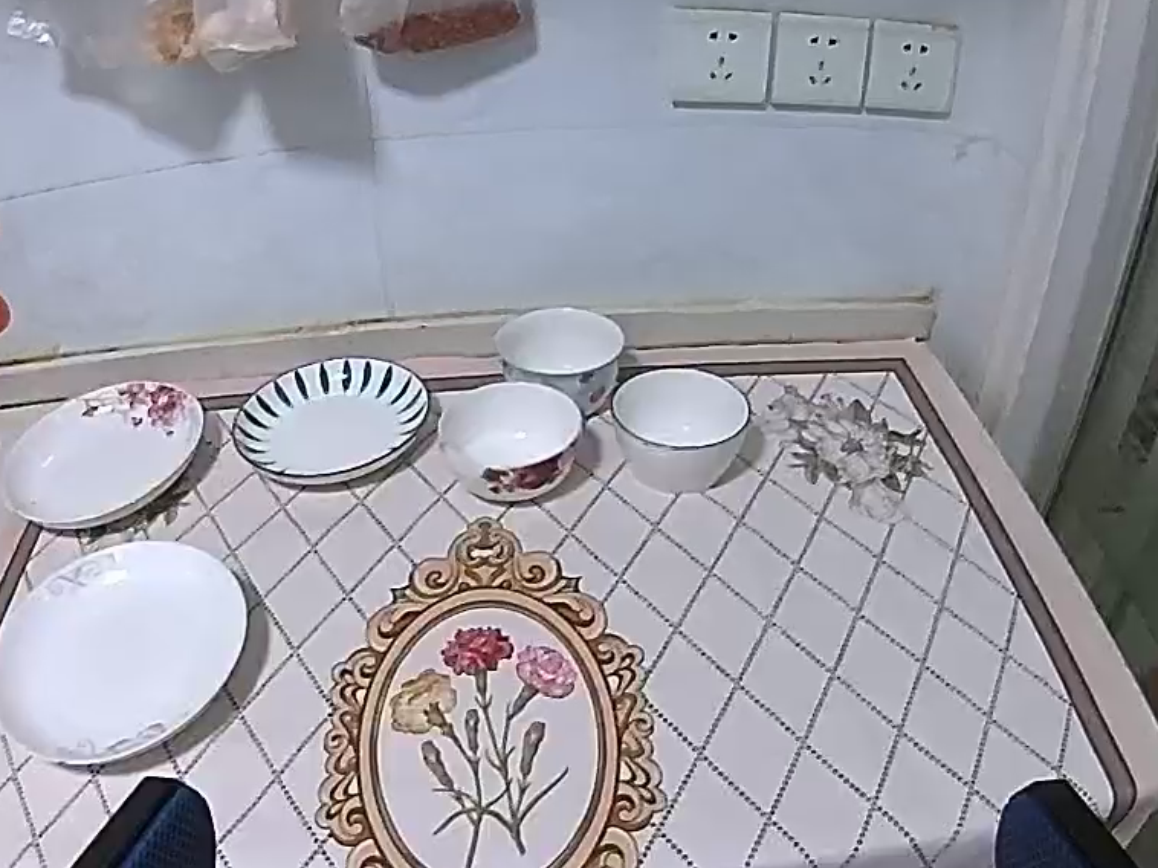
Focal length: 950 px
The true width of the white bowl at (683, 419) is 106 mm.
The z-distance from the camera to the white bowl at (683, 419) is 799 mm.
